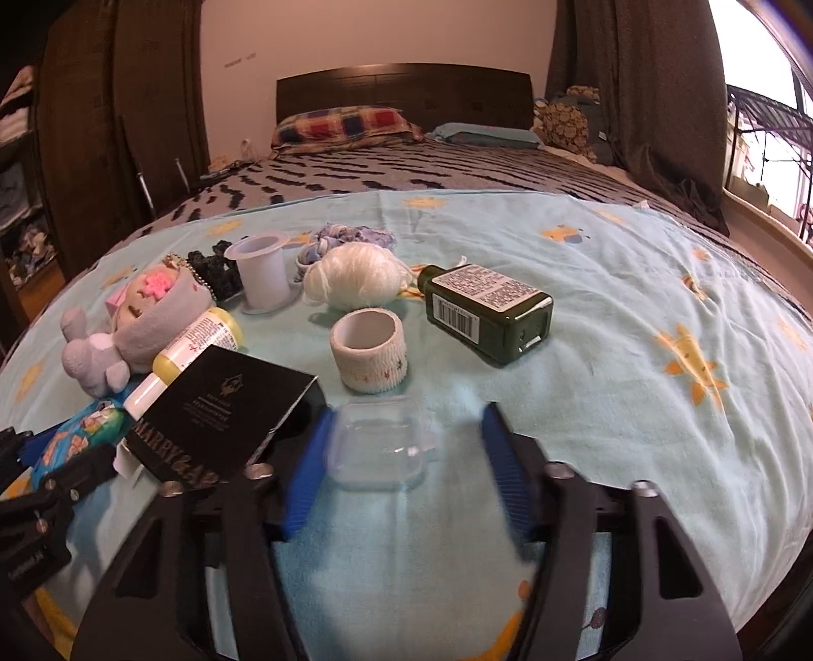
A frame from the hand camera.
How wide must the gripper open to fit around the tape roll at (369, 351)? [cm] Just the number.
3.1

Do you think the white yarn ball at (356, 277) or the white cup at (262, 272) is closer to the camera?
white yarn ball

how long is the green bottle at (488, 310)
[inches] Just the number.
2.8

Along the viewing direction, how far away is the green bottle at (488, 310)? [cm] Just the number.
13.8

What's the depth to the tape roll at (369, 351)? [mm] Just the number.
125

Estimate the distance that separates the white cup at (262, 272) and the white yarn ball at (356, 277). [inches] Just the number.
2.9

